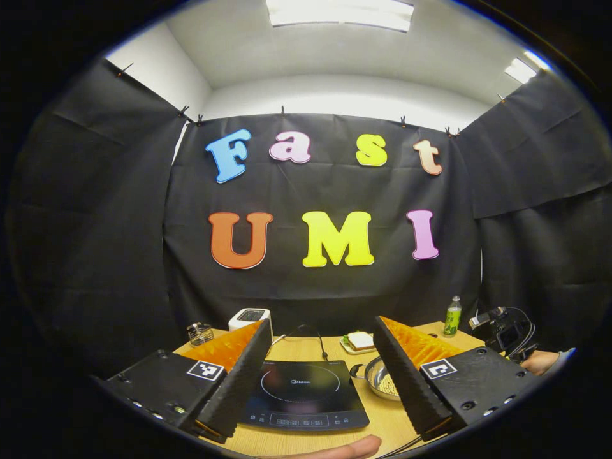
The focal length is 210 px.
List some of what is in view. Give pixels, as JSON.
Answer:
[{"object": "cooktop", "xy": [299, 394]}, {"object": "pot", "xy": [377, 377]}]

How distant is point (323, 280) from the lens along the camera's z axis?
935 mm

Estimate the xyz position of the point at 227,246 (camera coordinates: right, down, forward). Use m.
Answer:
(-0.379, 0.091, 0.933)

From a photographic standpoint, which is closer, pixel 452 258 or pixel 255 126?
pixel 452 258

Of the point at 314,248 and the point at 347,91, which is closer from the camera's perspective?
the point at 314,248

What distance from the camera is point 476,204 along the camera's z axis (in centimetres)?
97.3

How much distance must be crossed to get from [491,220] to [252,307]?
1448 millimetres

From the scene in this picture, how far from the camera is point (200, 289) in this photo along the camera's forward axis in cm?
86.9

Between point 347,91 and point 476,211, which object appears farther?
point 347,91

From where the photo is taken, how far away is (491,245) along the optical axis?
830mm

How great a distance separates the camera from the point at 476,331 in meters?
0.706

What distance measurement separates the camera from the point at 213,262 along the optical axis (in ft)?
2.981

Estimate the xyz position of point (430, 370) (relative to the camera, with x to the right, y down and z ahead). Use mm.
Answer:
(53, 72, 56)

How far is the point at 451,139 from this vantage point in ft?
3.951

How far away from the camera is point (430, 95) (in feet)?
5.140

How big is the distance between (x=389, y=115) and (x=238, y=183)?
1512 mm

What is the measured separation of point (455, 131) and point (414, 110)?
489 millimetres

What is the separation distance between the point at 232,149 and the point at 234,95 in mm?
1546
